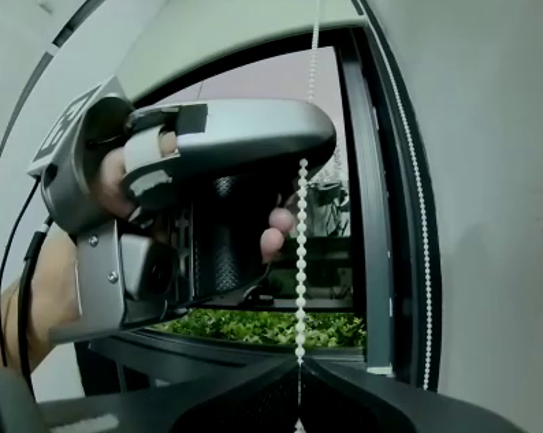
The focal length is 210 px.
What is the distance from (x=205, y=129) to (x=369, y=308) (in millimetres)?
250

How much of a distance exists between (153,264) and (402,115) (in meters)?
0.31

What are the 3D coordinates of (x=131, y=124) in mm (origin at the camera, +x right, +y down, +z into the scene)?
(-92, -63, 127)

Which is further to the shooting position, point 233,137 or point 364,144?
point 364,144

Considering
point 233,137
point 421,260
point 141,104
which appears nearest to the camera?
point 233,137

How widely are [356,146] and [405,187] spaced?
0.351 ft

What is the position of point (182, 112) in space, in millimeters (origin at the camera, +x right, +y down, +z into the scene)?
(-53, -62, 119)

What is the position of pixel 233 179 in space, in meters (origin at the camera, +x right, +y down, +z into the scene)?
(-0.026, -0.026, 0.146)

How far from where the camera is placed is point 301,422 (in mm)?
61

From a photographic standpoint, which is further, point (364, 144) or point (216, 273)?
point (364, 144)

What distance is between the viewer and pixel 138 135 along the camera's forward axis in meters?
0.12

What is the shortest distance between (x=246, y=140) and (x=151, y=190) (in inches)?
2.58

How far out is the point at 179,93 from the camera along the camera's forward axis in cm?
65.2

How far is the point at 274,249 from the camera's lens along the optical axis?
0.416 feet

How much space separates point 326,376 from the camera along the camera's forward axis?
0.179 ft

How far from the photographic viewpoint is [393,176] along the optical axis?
25.6 cm

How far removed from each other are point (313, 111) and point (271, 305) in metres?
0.59

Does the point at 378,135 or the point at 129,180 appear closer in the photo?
the point at 129,180

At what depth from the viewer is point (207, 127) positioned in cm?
11.6

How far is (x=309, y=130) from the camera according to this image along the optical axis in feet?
0.38

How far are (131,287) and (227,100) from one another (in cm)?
11.7

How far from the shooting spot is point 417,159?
21.4cm

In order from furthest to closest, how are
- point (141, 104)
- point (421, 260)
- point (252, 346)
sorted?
point (141, 104) > point (252, 346) > point (421, 260)
